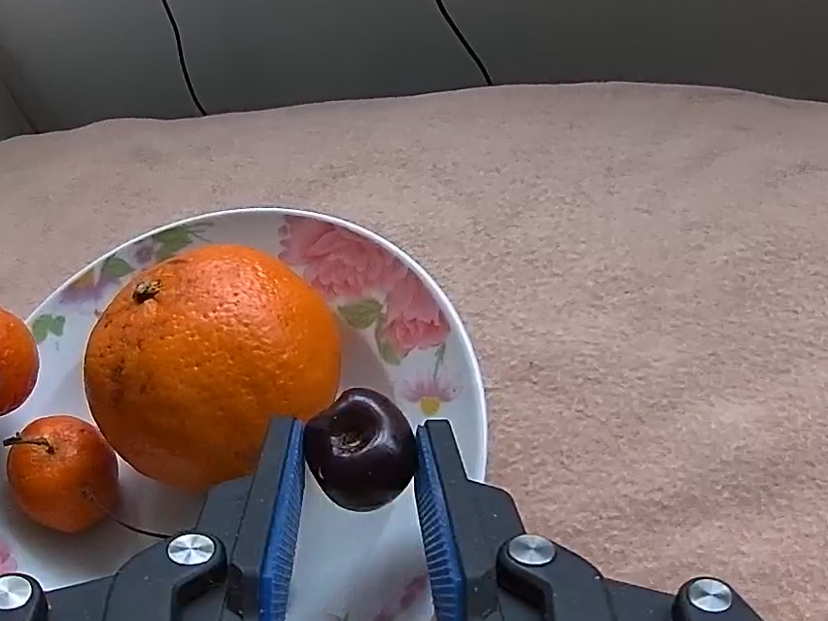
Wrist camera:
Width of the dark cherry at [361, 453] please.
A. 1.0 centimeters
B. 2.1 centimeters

B. 2.1 centimeters

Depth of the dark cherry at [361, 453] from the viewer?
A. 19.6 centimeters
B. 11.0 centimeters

B. 11.0 centimeters

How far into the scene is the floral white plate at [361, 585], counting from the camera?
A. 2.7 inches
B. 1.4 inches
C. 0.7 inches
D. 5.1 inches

D. 5.1 inches

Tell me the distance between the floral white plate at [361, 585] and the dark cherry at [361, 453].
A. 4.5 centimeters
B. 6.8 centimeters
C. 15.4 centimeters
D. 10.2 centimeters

A. 4.5 centimeters

